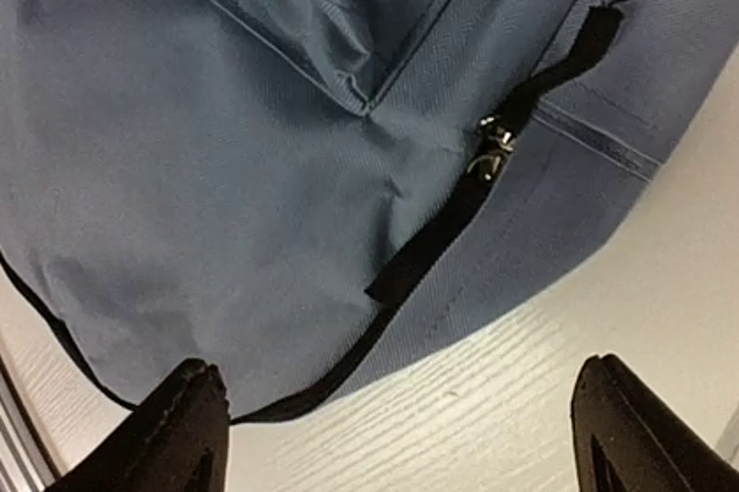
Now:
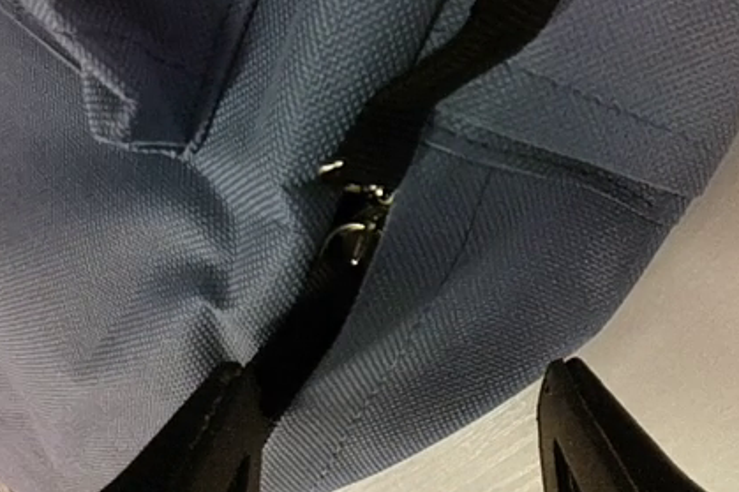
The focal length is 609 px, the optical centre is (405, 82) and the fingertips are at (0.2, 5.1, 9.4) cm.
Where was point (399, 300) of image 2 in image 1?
[498, 211]
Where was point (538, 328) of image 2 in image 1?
[570, 239]
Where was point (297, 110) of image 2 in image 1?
[465, 86]
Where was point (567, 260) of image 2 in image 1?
[591, 196]
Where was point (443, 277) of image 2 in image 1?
[525, 198]
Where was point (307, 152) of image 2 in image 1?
[465, 108]
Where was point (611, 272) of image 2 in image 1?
[612, 203]
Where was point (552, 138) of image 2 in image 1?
[594, 122]
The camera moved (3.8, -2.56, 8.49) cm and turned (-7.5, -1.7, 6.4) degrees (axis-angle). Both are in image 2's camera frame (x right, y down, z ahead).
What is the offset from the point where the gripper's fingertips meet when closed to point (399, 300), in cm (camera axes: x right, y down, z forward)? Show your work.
Match in image 1: (498, 211)
Lens distortion: small
Corrected for the turn = (498, 211) rotated by (7.5, 1.7, -6.4) degrees = (524, 118)
Shift in y = 118 − 300 = -182 px
Pixels from centre = 118 − 82 = 36 px
Depth = (focal length × move down − pixels from centre × move ahead) / shift = (609 × (-2.56) − 36 × 8.49) / (-182) = (-1559.04 − 305.64) / (-182) = -1864.68 / (-182) = 10.2 cm
Right of the camera ≈ -0.1 cm
Down from the camera ≈ 3.9 cm
From the fingertips = (right, down, depth) − fingertips = (-0.1, 3.9, 10.2) − (0.2, 5.1, 9.4) = (-0.3, -1.2, 0.8) cm
Is that point where the fingertips would close? maybe
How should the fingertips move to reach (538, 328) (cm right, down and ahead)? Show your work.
Match in image 1: (570, 239)
Lens distortion: large, but it mostly cancels out here
Corrected for the turn = (570, 239) rotated by (7.5, 1.7, -6.4) degrees = (597, 138)
Shift in y = 138 − 328 = -190 px
Pixels from centre = 138 − 82 = 56 px
Depth = (focal length × move down − pixels from centre × move ahead) / shift = (609 × (-2.56) − 56 × 8.49) / (-190) = (-1559.04 − 475.44) / (-190) = -2034.48 / (-190) = 10.7 cm
Right of the camera ≈ 2.5 cm
Down from the camera ≈ 4.7 cm
From the fingertips = (right, down, depth) − fingertips = (2.5, 4.7, 10.7) − (0.2, 5.1, 9.4) = (2.3, -0.4, 1.3) cm
Is that point where the fingertips would close? maybe
